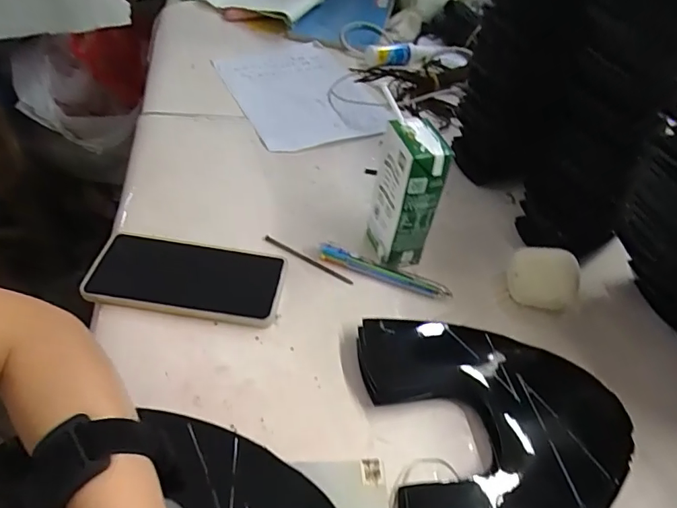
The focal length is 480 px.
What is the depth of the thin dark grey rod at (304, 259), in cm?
45.7
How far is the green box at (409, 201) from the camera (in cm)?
43.2
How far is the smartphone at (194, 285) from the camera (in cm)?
42.5
